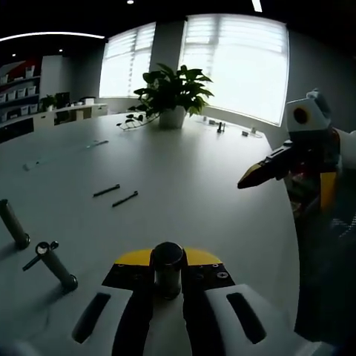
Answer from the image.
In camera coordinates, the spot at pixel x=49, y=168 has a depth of 27.9 centimeters.
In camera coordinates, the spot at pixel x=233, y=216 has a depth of 24.2 centimeters.
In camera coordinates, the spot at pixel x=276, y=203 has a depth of 29.5 centimeters.
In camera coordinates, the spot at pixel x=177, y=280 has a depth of 10.8 centimeters.
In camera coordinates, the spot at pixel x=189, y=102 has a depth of 68.4 centimeters.
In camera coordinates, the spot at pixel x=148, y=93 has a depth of 68.9 centimeters.
